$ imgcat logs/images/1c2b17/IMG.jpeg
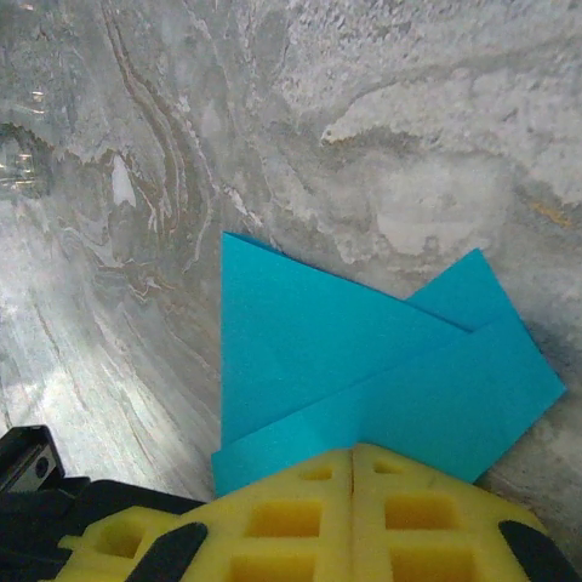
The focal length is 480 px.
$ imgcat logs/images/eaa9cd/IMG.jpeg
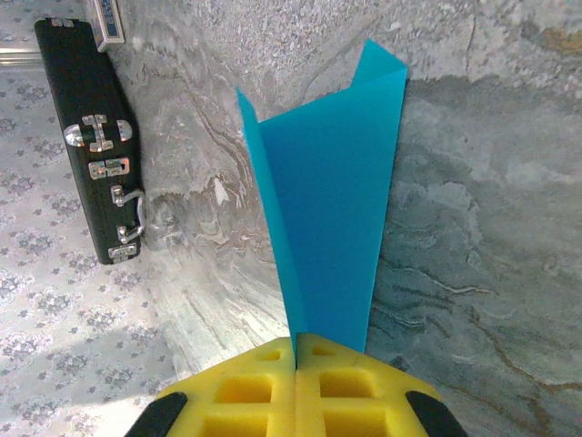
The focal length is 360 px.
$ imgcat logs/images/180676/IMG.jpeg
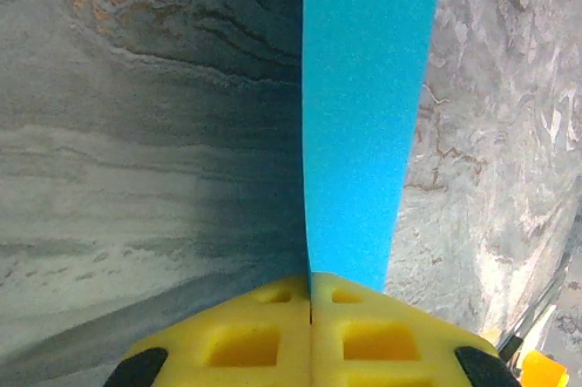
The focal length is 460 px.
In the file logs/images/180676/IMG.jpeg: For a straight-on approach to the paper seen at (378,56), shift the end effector 0.7 inches right and 1.4 inches up.
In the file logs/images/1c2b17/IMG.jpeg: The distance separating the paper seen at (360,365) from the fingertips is 0.9 inches.
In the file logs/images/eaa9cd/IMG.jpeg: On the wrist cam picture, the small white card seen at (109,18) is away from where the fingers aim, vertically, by 4.0 inches up.
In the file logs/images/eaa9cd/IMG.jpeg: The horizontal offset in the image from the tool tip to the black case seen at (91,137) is 8.0 inches left.
